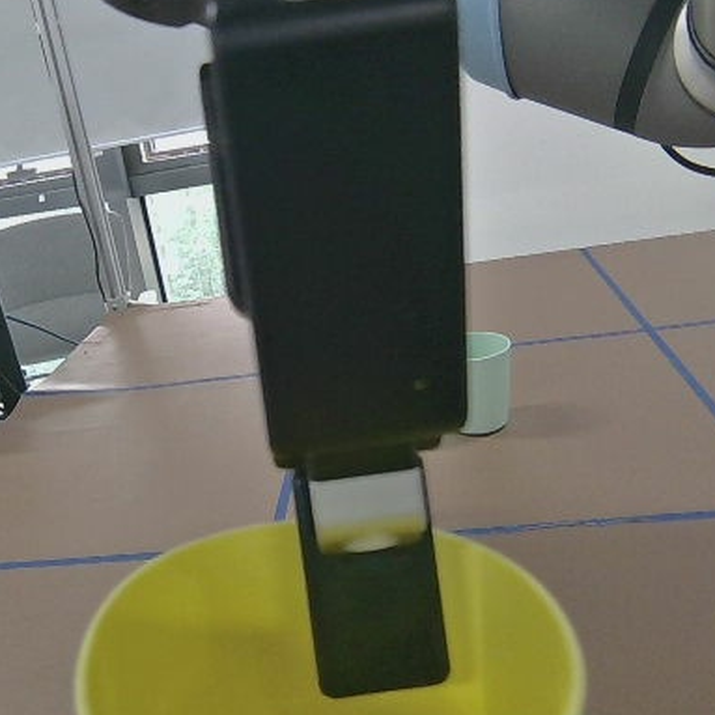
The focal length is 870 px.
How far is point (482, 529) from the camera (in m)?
0.690
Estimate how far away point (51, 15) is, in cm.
139.8
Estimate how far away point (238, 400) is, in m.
1.031
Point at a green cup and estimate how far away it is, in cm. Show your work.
Location: (490, 351)
Edge pixels: (485, 434), (489, 333)
Apparent size = √((489 − 485)² + (434 − 333)²) = 101 px
Physical size ≈ 10.1 cm
Distance from the camera = focal length × physical size ÷ apparent size = 870 × 10.1 ÷ 101 = 87.0 cm
